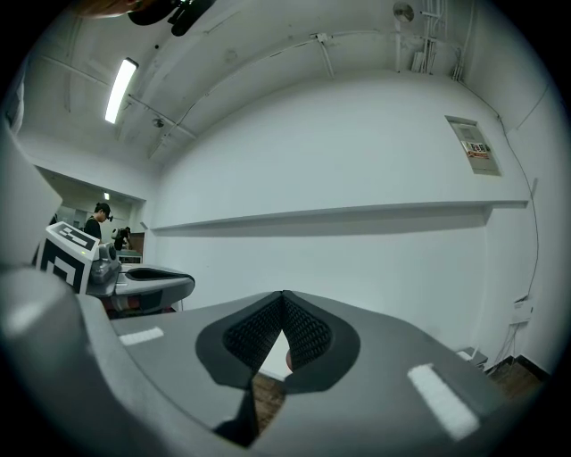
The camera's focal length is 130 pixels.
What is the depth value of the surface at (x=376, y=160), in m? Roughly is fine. approx. 0.72 m
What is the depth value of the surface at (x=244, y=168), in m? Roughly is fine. approx. 1.18 m
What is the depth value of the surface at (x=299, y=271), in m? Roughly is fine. approx. 0.95 m
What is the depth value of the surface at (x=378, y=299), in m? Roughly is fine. approx. 0.72 m
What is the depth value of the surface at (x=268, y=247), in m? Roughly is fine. approx. 1.08 m
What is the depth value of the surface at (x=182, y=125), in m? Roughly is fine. approx. 1.57 m
